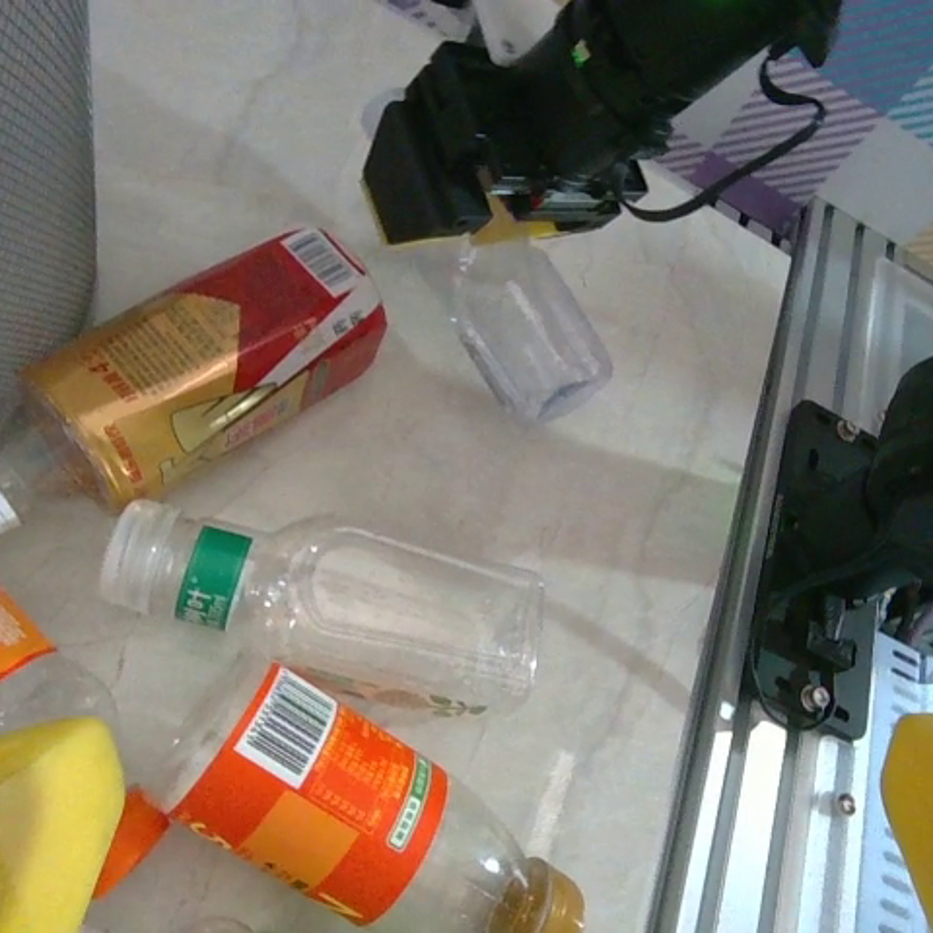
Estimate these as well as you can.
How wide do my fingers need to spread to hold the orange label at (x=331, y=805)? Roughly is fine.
It measures about 3 in.

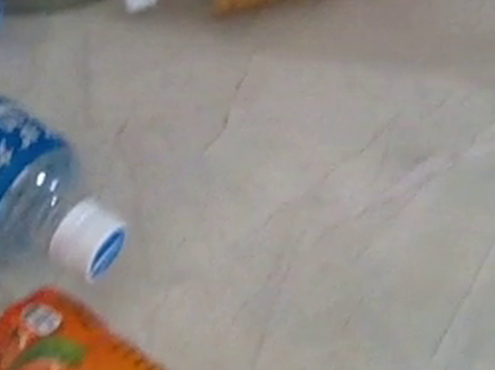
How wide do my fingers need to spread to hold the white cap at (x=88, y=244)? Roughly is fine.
It measures about 1 in.

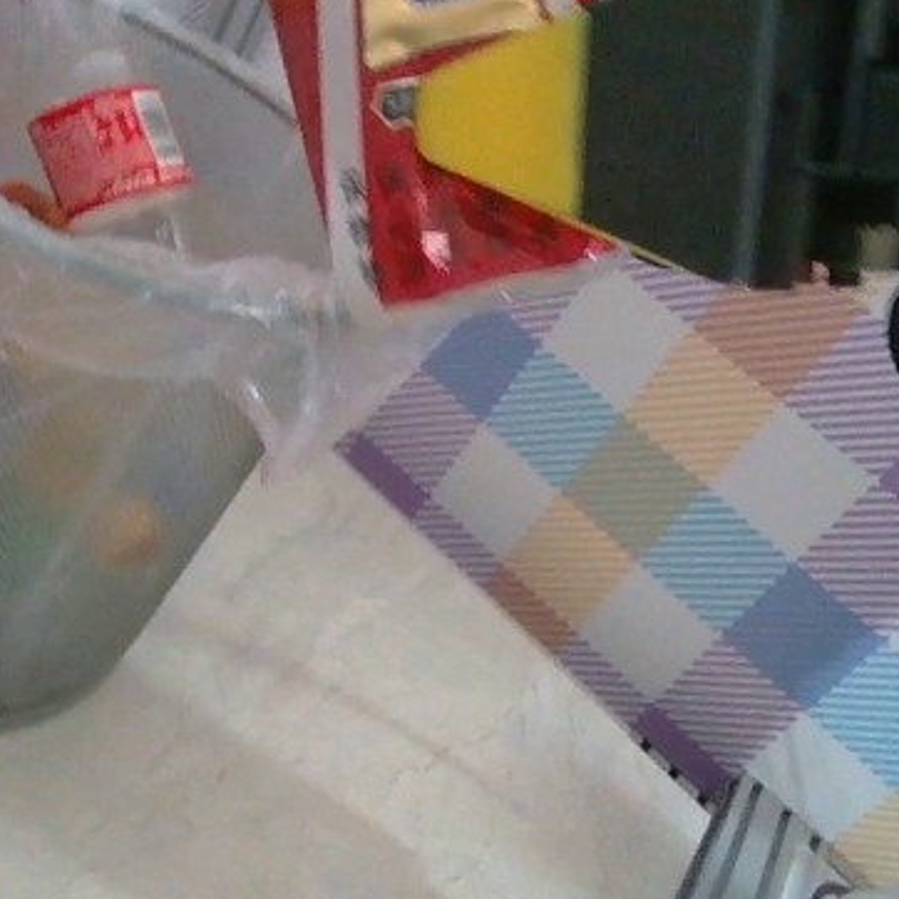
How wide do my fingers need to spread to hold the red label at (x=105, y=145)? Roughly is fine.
It measures about 2 in.

